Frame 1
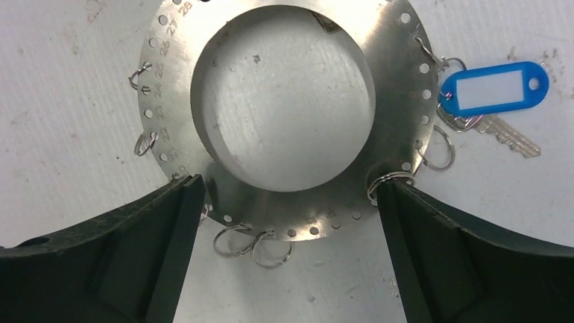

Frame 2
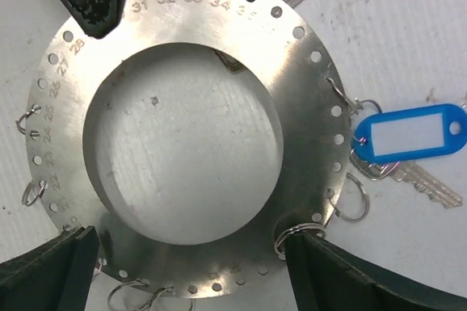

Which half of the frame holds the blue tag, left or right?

Right.

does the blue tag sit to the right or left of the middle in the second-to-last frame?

Right.

